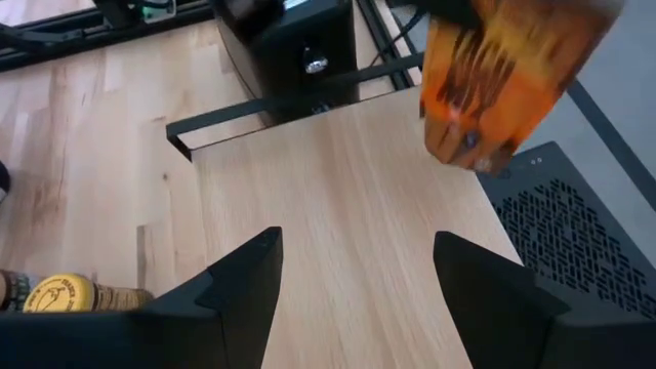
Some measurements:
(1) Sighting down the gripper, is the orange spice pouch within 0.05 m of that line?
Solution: No
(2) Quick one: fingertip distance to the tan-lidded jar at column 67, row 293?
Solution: About 0.275 m
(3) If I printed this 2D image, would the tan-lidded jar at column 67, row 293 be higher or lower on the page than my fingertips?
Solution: Lower
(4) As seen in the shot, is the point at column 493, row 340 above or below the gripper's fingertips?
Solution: Below
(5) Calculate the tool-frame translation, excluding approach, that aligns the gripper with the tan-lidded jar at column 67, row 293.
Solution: 0.219 m to the left, 0.115 m down
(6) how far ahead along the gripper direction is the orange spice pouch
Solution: About 0.061 m
